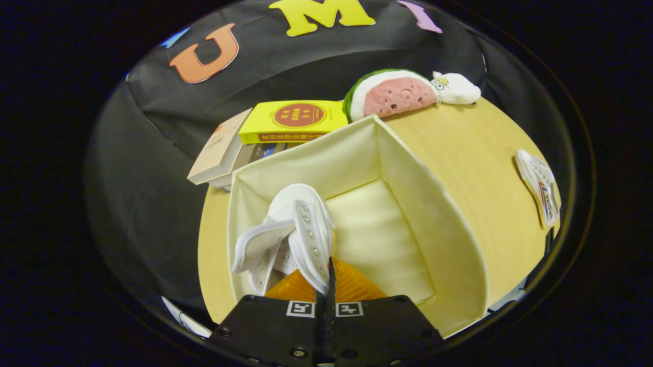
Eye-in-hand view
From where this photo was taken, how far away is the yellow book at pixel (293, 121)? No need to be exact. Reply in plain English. I'd estimate 34 centimeters.
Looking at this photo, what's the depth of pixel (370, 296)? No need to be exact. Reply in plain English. Maybe 7 centimeters.
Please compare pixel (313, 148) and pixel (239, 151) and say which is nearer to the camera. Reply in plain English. Pixel (313, 148) is in front.
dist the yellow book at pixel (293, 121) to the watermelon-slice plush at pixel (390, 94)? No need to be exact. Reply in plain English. 24 centimeters
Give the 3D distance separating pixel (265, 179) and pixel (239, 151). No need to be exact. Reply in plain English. Around 21 centimeters.
